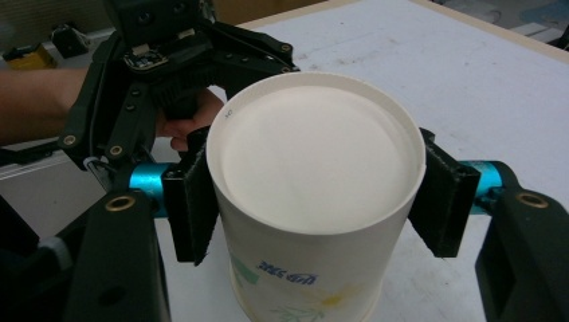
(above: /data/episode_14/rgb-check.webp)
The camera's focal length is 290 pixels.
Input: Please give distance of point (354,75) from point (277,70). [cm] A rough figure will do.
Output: 24 cm.
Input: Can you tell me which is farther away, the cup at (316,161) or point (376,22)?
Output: Point (376,22).
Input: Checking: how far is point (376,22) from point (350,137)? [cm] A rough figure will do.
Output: 48 cm.
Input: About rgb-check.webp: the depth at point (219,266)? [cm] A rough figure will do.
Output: 22 cm.
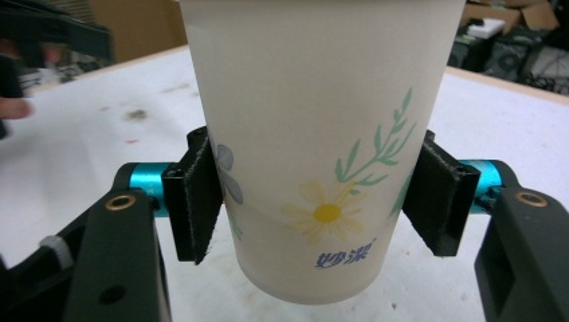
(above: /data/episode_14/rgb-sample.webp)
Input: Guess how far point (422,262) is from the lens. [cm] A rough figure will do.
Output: 17 cm.
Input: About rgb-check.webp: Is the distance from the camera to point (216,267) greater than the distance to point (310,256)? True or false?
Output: True.
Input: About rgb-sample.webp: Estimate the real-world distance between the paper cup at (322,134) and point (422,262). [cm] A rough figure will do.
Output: 15 cm.
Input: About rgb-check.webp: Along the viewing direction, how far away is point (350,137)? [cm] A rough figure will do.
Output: 8 cm.
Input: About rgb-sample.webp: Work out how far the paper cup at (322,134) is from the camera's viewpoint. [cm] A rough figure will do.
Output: 6 cm.
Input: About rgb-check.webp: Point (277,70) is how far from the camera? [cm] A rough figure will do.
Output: 17 cm.
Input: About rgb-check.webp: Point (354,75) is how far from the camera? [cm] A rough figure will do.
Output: 38 cm.
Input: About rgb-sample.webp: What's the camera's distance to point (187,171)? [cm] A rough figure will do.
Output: 8 cm.
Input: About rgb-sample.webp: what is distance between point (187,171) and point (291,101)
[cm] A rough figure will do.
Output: 3 cm.
